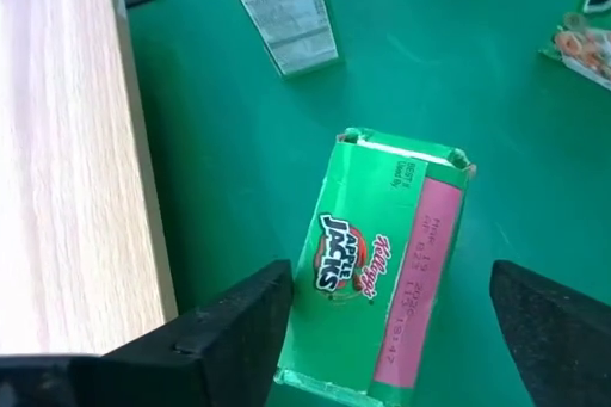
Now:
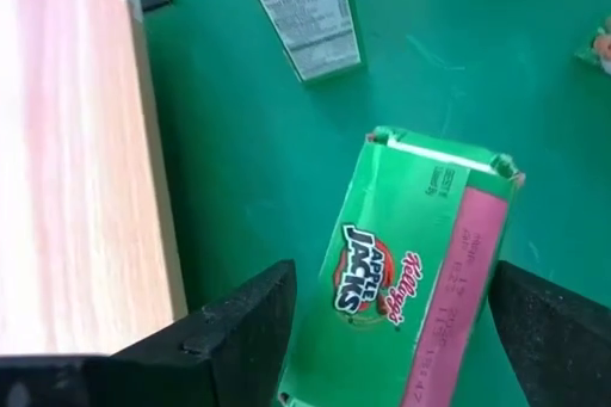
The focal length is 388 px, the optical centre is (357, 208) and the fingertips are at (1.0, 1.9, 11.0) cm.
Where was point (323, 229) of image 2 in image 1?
[303, 215]
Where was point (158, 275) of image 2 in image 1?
[145, 259]
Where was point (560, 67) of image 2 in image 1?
[525, 62]
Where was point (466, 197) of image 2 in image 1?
[425, 187]
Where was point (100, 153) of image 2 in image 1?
[88, 143]
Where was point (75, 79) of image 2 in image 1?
[62, 73]
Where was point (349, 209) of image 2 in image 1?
[325, 200]
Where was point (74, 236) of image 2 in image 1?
[64, 224]
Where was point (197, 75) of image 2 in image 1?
[181, 69]
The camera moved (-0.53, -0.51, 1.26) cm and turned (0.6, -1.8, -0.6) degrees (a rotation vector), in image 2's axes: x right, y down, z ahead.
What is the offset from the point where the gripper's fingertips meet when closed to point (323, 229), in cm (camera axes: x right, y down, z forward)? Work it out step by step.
In image 1: (303, 215)
Lens distortion: small
Corrected for the turn = (303, 215) rotated by (-0.6, 1.8, 0.6) degrees = (315, 219)
Shift in y = 219 − 229 = -10 px
Pixels from centre = 219 − 208 = 11 px
Depth = (focal length × move down − pixels from centre × move ahead) ÷ shift = (388 × (-0.51) − 11 × 1.26) ÷ (-10) = (-197.88 − 13.86) ÷ (-10) = -211.74 ÷ (-10) = 21.2 cm
Right of the camera = (x − centre x) × depth ÷ focal length = (323 − 357) × 21.2 ÷ 388 = -1.9 cm
Down from the camera = (y − centre y) × depth ÷ focal length = (229 − 208) × 21.2 ÷ 388 = 1.1 cm
From the fingertips = (right, down, depth) − fingertips = (-1.9, 1.1, 21.2) − (1.0, 1.9, 11.0) = (-2.9, -0.8, 10.2) cm
Is that point where the fingertips would close? no
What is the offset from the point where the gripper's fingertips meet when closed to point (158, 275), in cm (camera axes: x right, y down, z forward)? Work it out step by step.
In image 1: (145, 259)
Lens distortion: small
Corrected for the turn = (145, 259) rotated by (-0.6, 1.8, 0.6) degrees = (160, 260)
Shift in y = 260 − 275 = -15 px
Pixels from centre = 260 − 208 = 52 px
Depth = (focal length × move down − pixels from centre × move ahead) ÷ shift = (388 × (-0.51) − 52 × 1.26) ÷ (-15) = (-197.88 − 65.52) ÷ (-15) = -263.4 ÷ (-15) = 17.6 cm
Right of the camera = (x − centre x) × depth ÷ focal length = (158 − 357) × 17.6 ÷ 388 = -9.0 cm
Down from the camera = (y − centre y) × depth ÷ focal length = (275 − 208) × 17.6 ÷ 388 = 3.0 cm
From the fingertips = (right, down, depth) − fingertips = (-9.0, 3.0, 17.6) − (1.0, 1.9, 11.0) = (-10.0, 1.1, 6.6) cm
Is that point where the fingertips would close? no
